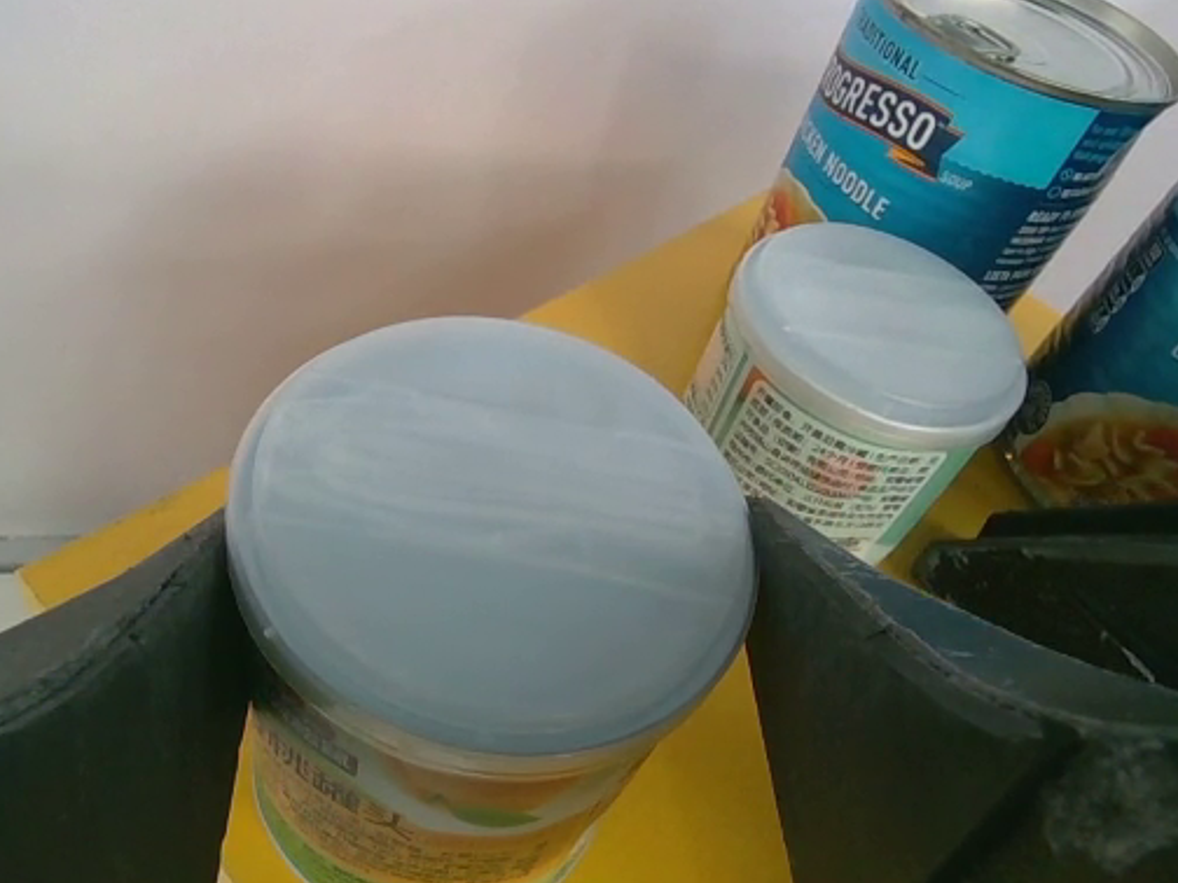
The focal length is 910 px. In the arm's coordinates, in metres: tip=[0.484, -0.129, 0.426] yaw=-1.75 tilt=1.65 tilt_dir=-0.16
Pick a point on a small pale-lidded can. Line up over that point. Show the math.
Small pale-lidded can: pixel (861, 365)
Going straight down, the gripper lands at: (503, 526)
Error right in the image ≈ 0.077 m
Error up in the image ≈ 0.052 m
Image right, in the arm's axes = (cos(yaw), sin(yaw)) = (cos(-1.75), sin(-1.75)) = (-0.178, -0.984)
Image up, in the arm's axes = (-sin(yaw), cos(yaw)) = (0.984, -0.178)
Move = error right × image right + error up × image up = 0.077 × (-0.178, -0.984) + 0.052 × (0.984, -0.178) = (0.037, -0.085) m
New position = tip + move = (0.484, -0.129) + (0.037, -0.085) = (0.521, -0.214) m
Length of the move = √(0.037² + (-0.085)²) = 0.093 m
Lined up to begin with (within 0.02 m)? 0.093 ≥ 0.02, so no
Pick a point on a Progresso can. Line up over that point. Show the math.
Progresso can: pixel (985, 96)
Going straight down, the gripper lands at: (503, 526)
Error right in the image ≈ 0.109 m
Error up in the image ≈ 0.114 m
Image right, in the arm's axes = (cos(yaw), sin(yaw)) = (cos(-1.75), sin(-1.75)) = (-0.178, -0.984)
Image up, in the arm's axes = (-sin(yaw), cos(yaw)) = (0.984, -0.178)
Move = error right × image right + error up × image up = 0.109 × (-0.178, -0.984) + 0.114 × (0.984, -0.178) = (0.093, -0.128) m
New position = tip + move = (0.484, -0.129) + (0.093, -0.128) = (0.577, -0.257) m
Length of the move = √(0.093² + (-0.128)²) = 0.158 m
Lined up to begin with (within 0.02 m)? 0.158 ≥ 0.02, so no
